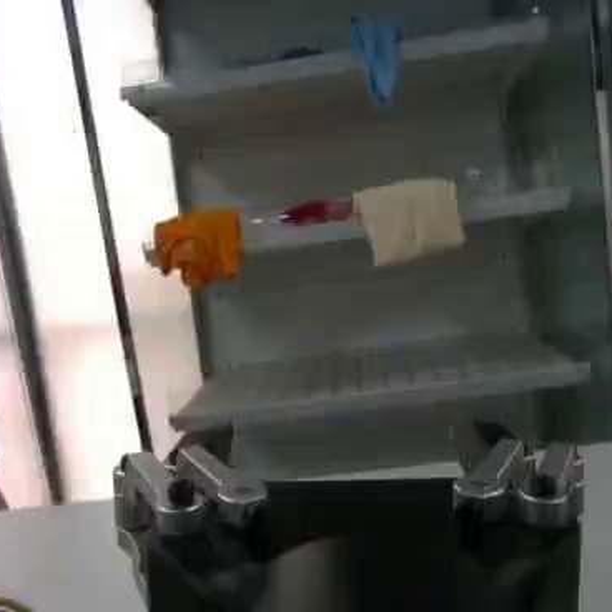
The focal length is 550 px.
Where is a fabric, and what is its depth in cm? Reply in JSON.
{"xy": [408, 208], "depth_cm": 112.4}
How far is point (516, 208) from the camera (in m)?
1.139
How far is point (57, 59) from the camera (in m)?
1.734
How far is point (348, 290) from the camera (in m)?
1.521
